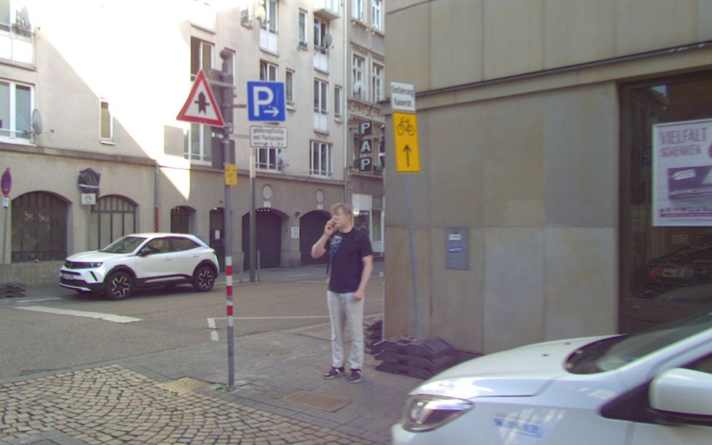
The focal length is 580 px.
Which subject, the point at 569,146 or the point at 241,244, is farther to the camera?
the point at 241,244

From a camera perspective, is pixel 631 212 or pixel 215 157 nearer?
pixel 631 212

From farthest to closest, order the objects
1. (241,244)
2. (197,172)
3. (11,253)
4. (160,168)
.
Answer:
(241,244) > (197,172) > (160,168) > (11,253)

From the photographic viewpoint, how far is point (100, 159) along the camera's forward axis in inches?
626

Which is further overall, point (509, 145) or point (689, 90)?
point (509, 145)

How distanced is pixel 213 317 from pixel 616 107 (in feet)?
25.1

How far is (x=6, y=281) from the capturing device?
13.7 metres

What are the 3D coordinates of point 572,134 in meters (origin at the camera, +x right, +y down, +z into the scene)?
(1.97, -0.79, 5.59)

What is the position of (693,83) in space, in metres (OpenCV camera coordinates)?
(2.85, -1.15, 5.26)

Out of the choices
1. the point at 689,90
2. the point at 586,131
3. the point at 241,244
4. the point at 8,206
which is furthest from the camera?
the point at 241,244

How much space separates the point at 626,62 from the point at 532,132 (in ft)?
3.15

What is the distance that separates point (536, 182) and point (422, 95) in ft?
5.11

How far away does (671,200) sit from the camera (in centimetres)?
528

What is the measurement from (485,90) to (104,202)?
1335 cm

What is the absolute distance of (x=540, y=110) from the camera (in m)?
5.77

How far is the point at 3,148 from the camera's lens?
1362 cm

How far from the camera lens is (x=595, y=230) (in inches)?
216

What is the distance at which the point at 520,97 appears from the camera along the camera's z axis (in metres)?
5.89

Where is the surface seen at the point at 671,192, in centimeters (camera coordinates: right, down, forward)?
(267, -25, 526)

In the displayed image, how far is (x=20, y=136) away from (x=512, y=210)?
13449 mm

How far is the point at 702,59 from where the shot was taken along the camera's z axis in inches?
196

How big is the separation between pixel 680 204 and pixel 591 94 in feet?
3.94

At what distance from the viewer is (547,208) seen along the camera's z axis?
18.7ft
